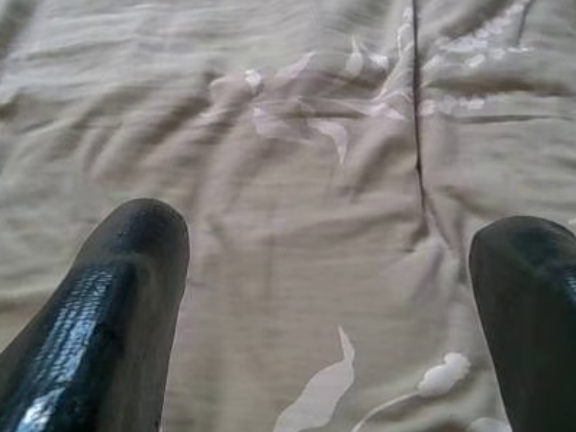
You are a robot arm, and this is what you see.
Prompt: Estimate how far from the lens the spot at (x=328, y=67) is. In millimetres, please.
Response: 406 millimetres

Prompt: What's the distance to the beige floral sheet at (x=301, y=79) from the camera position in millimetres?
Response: 400 millimetres

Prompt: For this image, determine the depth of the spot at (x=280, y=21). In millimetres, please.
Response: 435 millimetres

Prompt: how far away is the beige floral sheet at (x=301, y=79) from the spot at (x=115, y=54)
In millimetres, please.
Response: 136 millimetres

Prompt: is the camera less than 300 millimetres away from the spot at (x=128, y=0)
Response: no

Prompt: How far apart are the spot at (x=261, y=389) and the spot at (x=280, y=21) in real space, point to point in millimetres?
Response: 272 millimetres

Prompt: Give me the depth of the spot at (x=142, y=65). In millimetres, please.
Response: 411 millimetres

